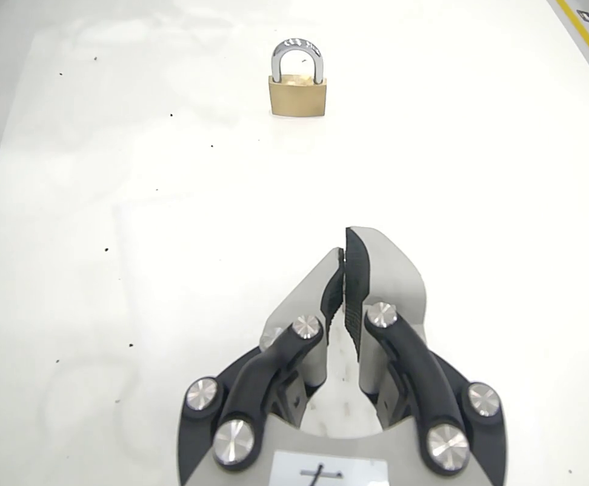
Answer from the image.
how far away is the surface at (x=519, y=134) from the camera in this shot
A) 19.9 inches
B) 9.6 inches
B) 9.6 inches
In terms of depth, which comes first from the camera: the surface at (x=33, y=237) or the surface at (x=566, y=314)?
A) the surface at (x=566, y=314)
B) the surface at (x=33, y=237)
A) the surface at (x=566, y=314)
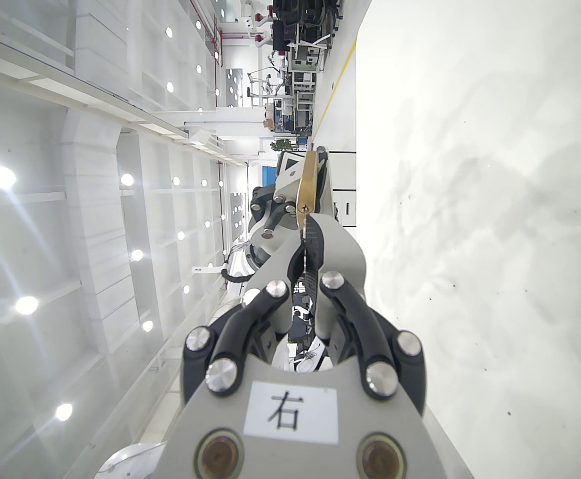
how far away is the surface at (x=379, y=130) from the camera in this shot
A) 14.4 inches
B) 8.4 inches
A) 14.4 inches
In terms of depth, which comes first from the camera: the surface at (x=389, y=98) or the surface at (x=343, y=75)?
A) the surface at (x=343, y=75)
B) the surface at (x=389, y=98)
B) the surface at (x=389, y=98)
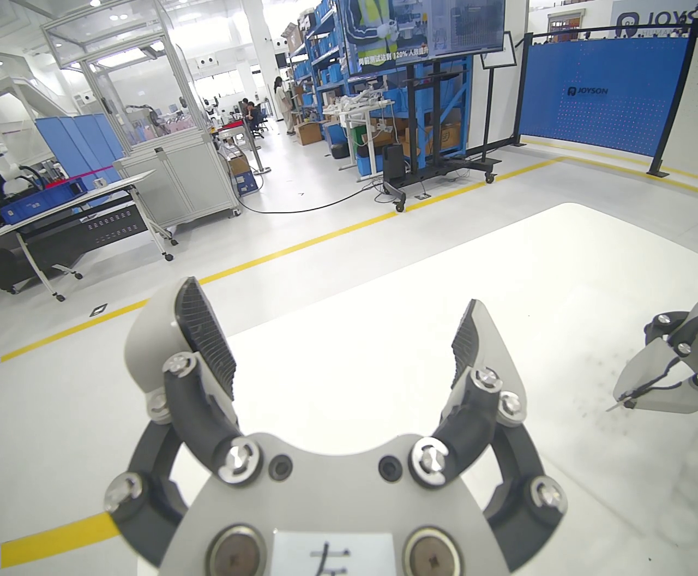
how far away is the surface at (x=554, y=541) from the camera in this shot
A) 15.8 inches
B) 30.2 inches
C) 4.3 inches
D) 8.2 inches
D) 8.2 inches
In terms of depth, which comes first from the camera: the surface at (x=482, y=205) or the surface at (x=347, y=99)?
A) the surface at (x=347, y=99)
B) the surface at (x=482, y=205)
B) the surface at (x=482, y=205)
